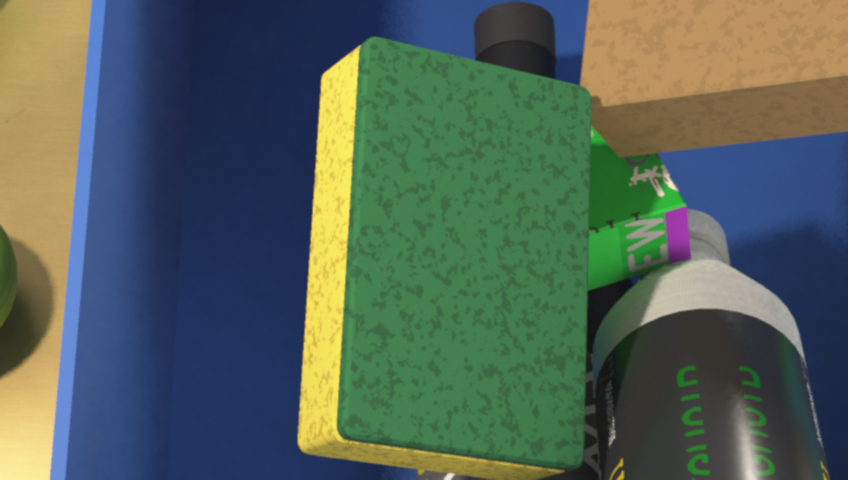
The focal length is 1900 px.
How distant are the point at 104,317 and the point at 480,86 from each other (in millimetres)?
127

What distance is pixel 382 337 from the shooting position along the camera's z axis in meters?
0.508

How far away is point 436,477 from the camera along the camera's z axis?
0.598 metres

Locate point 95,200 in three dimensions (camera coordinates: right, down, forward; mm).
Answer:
(-93, -11, 535)

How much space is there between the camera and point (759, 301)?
1.853 ft

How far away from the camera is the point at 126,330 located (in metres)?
0.583

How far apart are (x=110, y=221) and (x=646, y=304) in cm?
16.1

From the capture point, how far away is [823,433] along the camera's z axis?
26.27 inches

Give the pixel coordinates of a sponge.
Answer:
(448,267)

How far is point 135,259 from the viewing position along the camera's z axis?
603mm

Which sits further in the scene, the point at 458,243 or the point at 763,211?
the point at 763,211

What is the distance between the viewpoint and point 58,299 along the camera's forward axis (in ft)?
2.299

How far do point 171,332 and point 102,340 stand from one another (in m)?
0.138

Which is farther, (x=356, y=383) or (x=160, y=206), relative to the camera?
(x=160, y=206)

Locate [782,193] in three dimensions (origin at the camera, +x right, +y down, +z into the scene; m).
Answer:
(0.135, -0.018, 0.714)

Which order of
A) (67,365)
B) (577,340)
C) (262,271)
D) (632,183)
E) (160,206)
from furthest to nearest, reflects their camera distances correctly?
(262,271)
(160,206)
(632,183)
(577,340)
(67,365)

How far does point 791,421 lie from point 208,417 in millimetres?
234

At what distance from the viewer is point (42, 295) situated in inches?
27.62
